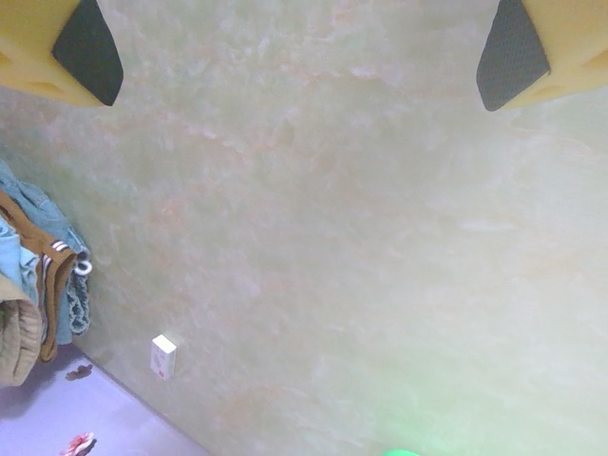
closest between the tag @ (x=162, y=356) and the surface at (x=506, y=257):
The surface at (x=506, y=257).
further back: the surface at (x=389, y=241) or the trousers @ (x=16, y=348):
The trousers @ (x=16, y=348).
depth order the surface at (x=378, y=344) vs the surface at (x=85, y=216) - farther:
The surface at (x=85, y=216).
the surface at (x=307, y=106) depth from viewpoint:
268 millimetres.
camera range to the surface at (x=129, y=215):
439 millimetres.
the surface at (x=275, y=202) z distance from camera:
312 millimetres.
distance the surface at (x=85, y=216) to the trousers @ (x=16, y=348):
183 millimetres.
